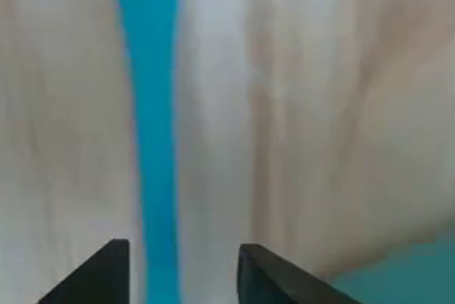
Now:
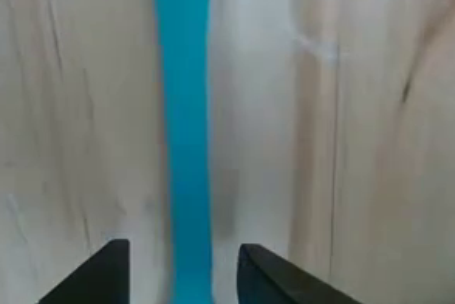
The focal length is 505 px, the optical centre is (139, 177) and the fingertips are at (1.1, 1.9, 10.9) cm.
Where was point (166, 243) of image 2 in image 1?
[138, 253]
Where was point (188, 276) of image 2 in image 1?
[157, 282]
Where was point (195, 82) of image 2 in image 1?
[164, 112]
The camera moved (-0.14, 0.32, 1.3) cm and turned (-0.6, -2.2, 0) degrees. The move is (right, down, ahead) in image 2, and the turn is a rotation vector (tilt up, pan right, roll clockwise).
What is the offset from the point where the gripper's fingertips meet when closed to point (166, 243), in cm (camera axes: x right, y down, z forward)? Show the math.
Same point in image 1: (138, 253)
Lens distortion: small
Corrected for the turn = (138, 253) rotated by (0.6, 2.2, 0) degrees = (157, 248)
Shift in x = 157 - 166 = -9 px, too small to triangulate
Estimated depth ~ 11.8 cm
Right of the camera = (x - centre x) * depth / focal length = (166 - 139) * 11.8 / 505 = 0.6 cm
Down from the camera = (y - centre y) * depth / focal length = (243 - 177) * 11.8 / 505 = 1.5 cm
Offset = (right, down, depth) - fingertips = (0.6, 1.5, 11.8) - (1.1, 1.9, 10.9) = (-0.5, -0.4, 0.9) cm
Would the fingertips close on that exact spot? maybe
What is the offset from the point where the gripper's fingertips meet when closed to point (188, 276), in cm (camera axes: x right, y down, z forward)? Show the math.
Same point in image 1: (157, 282)
Lens distortion: small, but the parallax is too slight for a reliable depth
Estimated depth ~ 12.1 cm
Right of the camera = (x - centre x) * depth / focal length = (188 - 139) * 12.1 / 505 = 1.2 cm
Down from the camera = (y - centre y) * depth / focal length = (276 - 177) * 12.1 / 505 = 2.4 cm
Offset = (right, down, depth) - fingertips = (1.2, 2.4, 12.1) - (1.1, 1.9, 10.9) = (0.1, 0.5, 1.2) cm
Would the fingertips close on that exact spot? maybe
